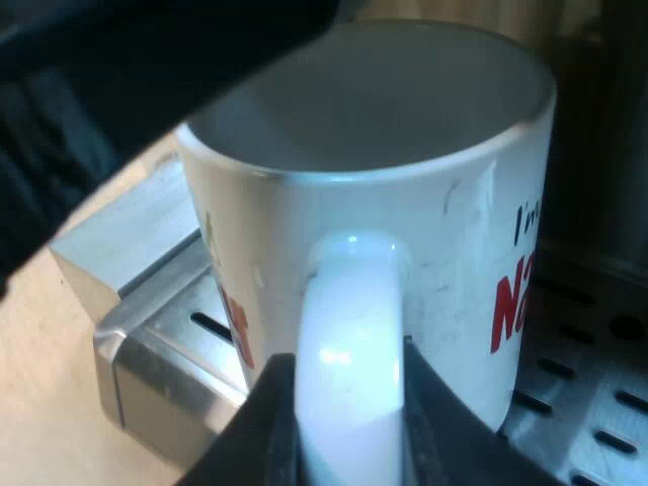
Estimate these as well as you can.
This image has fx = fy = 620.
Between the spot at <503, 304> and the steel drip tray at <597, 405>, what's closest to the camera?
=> the spot at <503, 304>
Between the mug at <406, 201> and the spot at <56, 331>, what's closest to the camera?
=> the mug at <406, 201>
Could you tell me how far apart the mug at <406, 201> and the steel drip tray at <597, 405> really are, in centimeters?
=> 10.8 cm
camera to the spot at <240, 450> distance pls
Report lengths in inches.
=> 2.9 in
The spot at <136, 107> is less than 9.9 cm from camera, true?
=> yes
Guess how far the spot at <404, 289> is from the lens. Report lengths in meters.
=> 0.121 m
